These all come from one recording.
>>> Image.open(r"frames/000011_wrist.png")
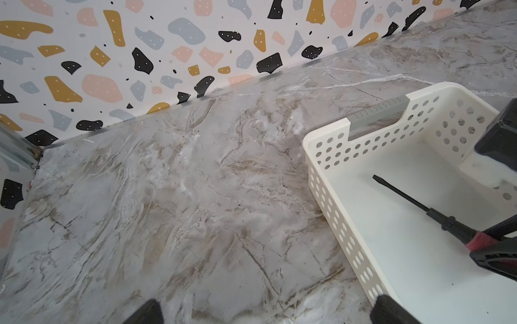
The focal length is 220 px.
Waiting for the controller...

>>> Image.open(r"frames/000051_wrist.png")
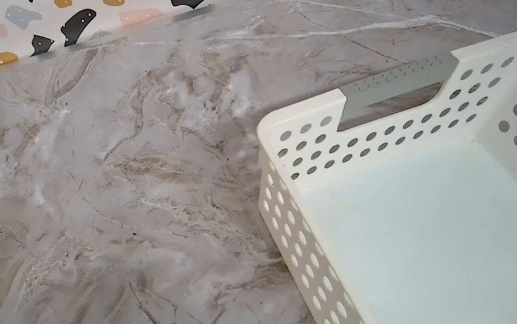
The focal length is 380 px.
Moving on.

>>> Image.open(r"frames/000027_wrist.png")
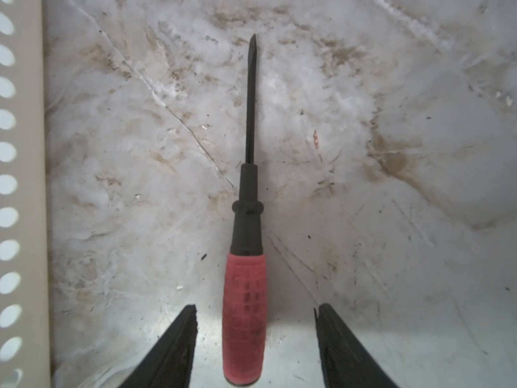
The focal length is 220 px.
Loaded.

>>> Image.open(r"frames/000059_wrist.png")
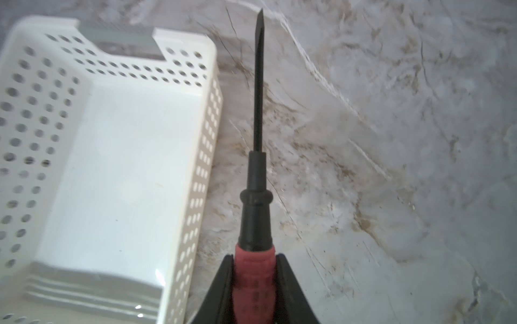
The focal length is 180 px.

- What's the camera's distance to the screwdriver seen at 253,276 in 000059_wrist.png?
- The camera is 0.077m from the screwdriver seen at 253,276 in 000059_wrist.png.
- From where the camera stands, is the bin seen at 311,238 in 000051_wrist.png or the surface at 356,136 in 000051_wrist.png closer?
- The bin seen at 311,238 in 000051_wrist.png is closer.
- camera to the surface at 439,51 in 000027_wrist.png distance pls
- It's 0.112m away.
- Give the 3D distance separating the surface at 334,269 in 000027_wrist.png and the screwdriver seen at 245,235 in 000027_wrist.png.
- Looks like 0.052m.
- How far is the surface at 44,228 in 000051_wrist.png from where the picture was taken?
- Approximately 0.284m.
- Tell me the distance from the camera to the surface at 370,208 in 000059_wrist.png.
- I'd say 0.217m.
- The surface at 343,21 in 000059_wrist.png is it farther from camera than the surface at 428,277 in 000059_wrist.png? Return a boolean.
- true
